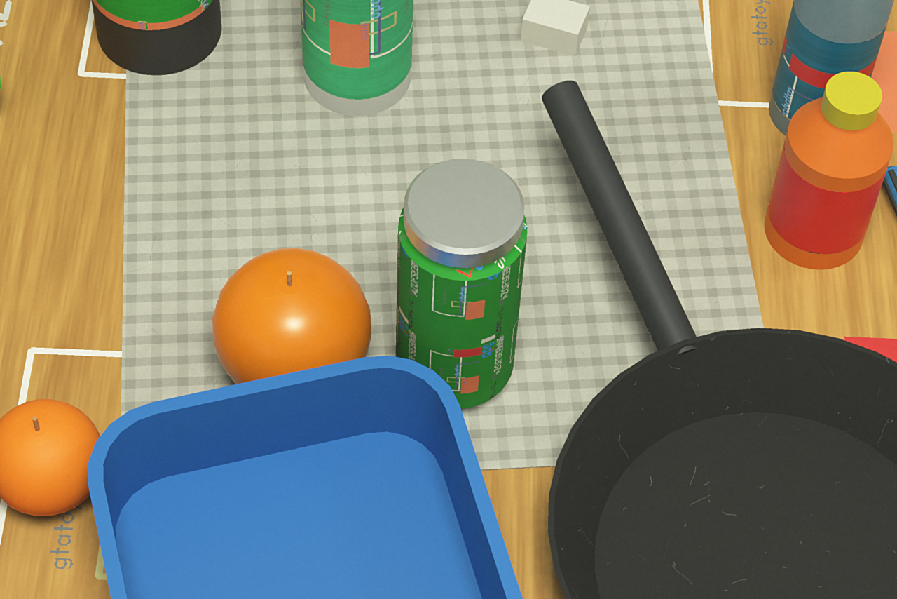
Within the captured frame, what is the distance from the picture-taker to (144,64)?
122.7 cm

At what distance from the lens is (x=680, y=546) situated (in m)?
1.057

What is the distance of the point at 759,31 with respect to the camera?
4.174ft

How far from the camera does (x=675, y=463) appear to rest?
108.5 cm

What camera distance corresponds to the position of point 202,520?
41.65 inches

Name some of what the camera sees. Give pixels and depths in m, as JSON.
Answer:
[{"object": "bottle", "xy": [830, 175], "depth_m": 1.100}, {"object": "jar", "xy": [461, 276], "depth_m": 1.002}]

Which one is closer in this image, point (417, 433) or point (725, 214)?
point (417, 433)

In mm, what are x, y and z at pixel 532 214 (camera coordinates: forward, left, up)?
(1183, -48, 49)

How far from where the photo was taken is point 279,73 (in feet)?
4.062

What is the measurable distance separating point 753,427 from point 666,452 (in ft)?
0.166

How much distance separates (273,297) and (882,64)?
0.436 m

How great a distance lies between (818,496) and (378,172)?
31.7 cm

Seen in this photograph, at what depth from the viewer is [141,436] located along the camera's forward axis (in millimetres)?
1032

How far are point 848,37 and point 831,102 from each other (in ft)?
0.251

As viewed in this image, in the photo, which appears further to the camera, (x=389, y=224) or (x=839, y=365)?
(x=389, y=224)

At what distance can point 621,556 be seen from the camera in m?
1.053

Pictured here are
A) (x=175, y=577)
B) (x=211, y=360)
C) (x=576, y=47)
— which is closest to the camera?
(x=175, y=577)

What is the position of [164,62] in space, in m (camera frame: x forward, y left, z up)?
(1.225, 0.169, 0.141)
